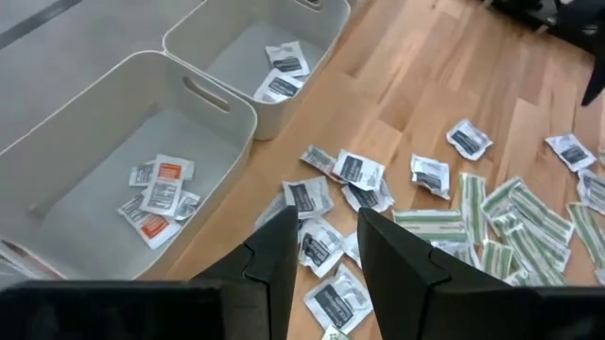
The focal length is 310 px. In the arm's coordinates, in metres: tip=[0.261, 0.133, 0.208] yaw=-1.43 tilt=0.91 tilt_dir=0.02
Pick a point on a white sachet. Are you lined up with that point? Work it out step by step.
White sachet: at (337, 301)
Going straight down, the gripper lands at: (283, 308)
Gap right in the picture ≈ 0.050 m
Gap up in the picture ≈ 0.007 m
Picture right, in the arm's axes = (cos(yaw), sin(yaw)) = (cos(-1.43), sin(-1.43)) = (0.140, -0.990)
Picture up, in the arm's axes = (-sin(yaw), cos(yaw)) = (0.990, 0.140)
Move = gap right · picture right + gap up · picture up = 0.050 · (0.140, -0.990) + 0.007 · (0.990, 0.140) = (0.014, -0.049) m
New position = tip + move = (0.261, 0.133) + (0.014, -0.049) = (0.275, 0.084) m
Length of the move = √(0.014² + (-0.049)²) = 0.051 m
Lined up (within 0.02 m)? 0.051 ≥ 0.02, so no
